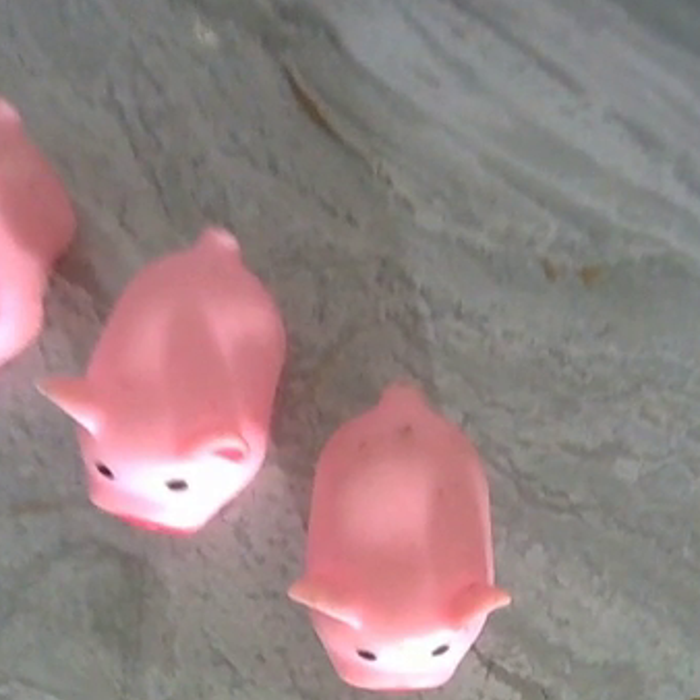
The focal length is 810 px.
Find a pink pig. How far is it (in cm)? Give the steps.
Location: (398, 593)
Edges: (365, 412), (417, 687)
Size in the image = sqrt((417 - 365)^2 + (687 - 412)^2) = 280 px
True size: about 4.4 cm
Depth = focal length * true size / size in the image = 810 * 4.4 / 280 = 12.7 cm
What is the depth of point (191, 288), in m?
0.128
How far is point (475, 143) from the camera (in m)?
0.162
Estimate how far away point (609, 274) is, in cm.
15.8
